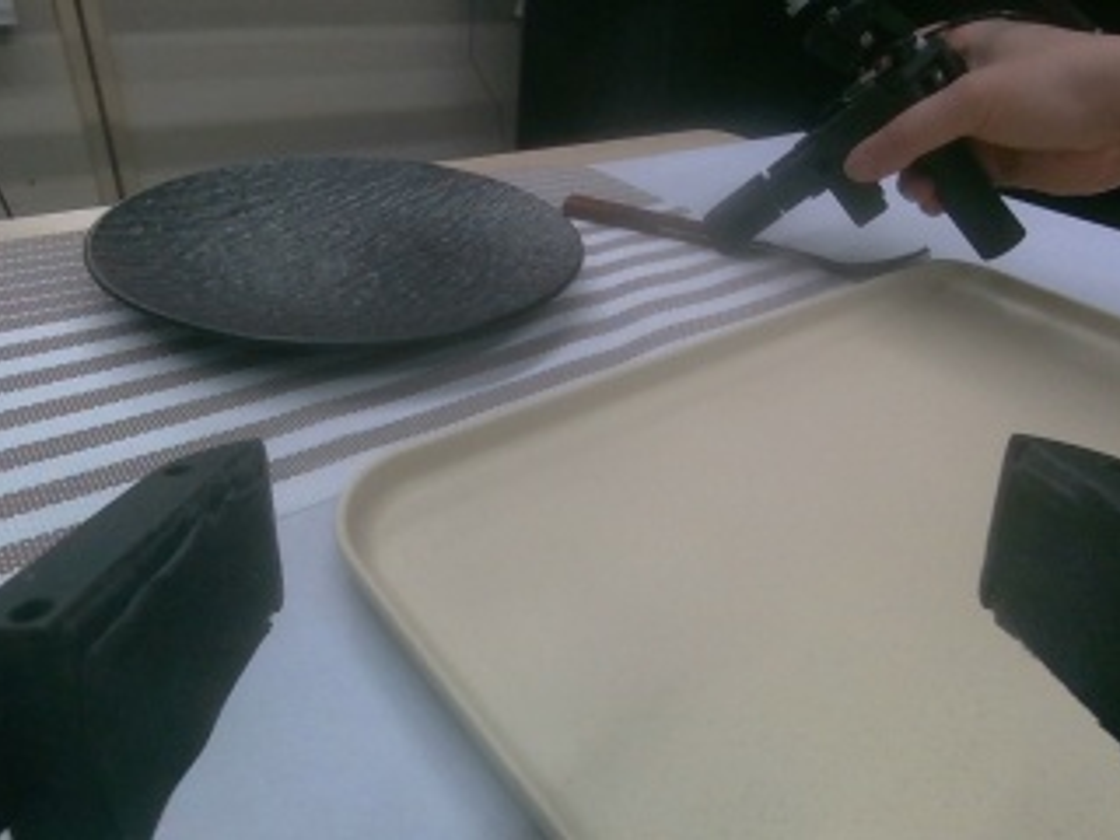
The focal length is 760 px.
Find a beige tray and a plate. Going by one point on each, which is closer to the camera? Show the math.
Beige tray: at (652, 526), depth ~ 22.9 cm
Plate: at (334, 246), depth ~ 36.4 cm
Depths: 22.9 < 36.4
Closer: beige tray
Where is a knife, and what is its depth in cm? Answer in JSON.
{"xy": [635, 218], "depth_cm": 43.9}
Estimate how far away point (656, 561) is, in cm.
21.7
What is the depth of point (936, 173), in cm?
36.6
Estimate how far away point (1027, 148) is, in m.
0.340
